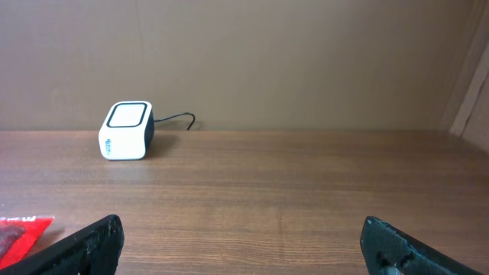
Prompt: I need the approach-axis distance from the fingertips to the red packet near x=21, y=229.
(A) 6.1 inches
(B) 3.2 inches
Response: (A)

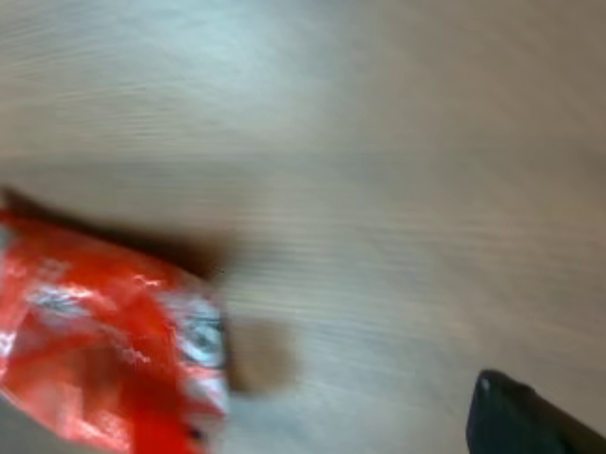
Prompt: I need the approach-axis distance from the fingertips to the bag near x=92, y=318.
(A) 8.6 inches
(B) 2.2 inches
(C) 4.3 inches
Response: (C)

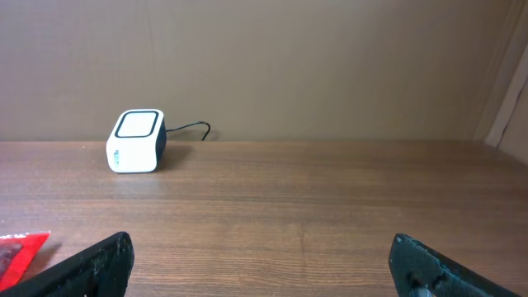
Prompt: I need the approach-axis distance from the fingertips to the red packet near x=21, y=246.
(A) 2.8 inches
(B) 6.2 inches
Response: (B)

